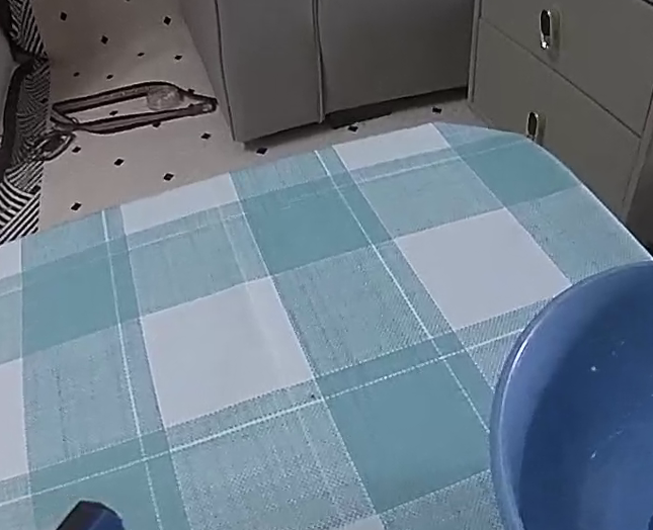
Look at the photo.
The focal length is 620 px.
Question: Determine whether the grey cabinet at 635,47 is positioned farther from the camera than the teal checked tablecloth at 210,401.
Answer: yes

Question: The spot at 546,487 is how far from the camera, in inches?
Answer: ~8.1 in

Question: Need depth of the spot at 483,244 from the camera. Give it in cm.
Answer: ~35.5 cm

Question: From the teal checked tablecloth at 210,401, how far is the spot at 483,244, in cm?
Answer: ~17.9 cm

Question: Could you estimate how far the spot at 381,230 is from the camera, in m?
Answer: ~0.369 m

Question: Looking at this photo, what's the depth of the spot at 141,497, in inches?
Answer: ~10.1 in

